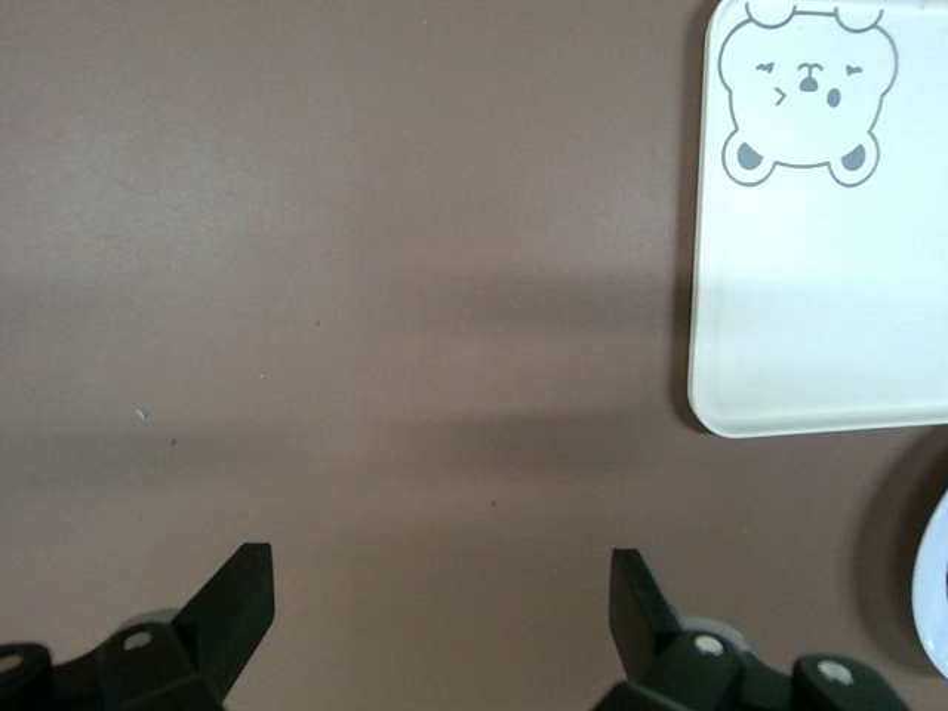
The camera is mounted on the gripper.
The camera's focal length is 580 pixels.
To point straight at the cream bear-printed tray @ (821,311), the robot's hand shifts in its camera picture up.
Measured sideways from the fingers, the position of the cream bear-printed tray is 22.9 cm to the right.
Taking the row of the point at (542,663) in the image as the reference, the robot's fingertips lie above it.
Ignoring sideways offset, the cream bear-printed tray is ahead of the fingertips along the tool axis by 20.8 cm.
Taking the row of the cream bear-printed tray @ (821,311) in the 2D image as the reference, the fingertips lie below it.
